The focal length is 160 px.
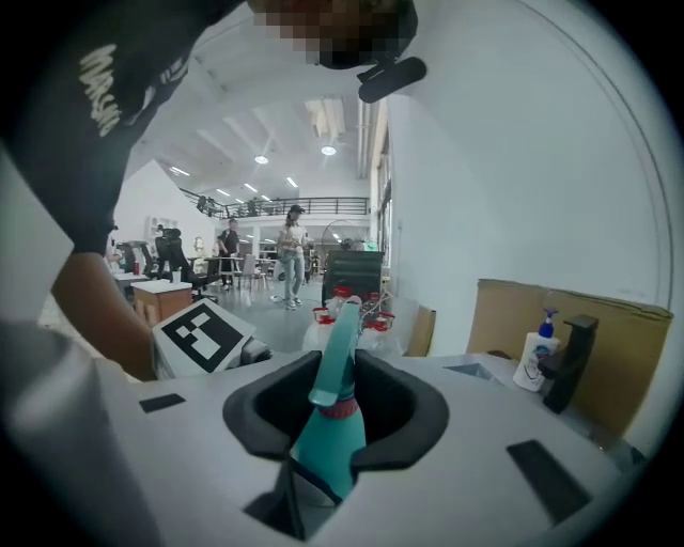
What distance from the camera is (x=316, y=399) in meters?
0.071

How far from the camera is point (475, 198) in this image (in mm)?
552

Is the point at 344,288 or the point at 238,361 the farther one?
the point at 344,288

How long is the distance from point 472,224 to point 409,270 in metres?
0.944

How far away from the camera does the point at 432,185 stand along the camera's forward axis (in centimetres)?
96.2

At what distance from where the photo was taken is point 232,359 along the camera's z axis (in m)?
0.111

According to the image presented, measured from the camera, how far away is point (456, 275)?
2.363 feet

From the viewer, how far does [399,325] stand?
1.147 metres

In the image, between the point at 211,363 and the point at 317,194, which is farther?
the point at 317,194

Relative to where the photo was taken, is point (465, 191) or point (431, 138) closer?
point (465, 191)

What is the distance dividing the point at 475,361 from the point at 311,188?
6.052 metres

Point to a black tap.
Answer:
(568, 363)

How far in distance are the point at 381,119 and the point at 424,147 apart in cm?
338.6

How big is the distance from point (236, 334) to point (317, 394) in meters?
0.100

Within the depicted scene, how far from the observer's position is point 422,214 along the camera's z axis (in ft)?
3.849

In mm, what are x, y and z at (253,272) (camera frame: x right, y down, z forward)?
(-1838, 112, 3249)

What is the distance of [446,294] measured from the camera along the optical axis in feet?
2.660

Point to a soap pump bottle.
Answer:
[531,359]

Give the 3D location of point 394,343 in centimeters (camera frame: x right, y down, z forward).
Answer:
(31.1, 42.5, 83.4)
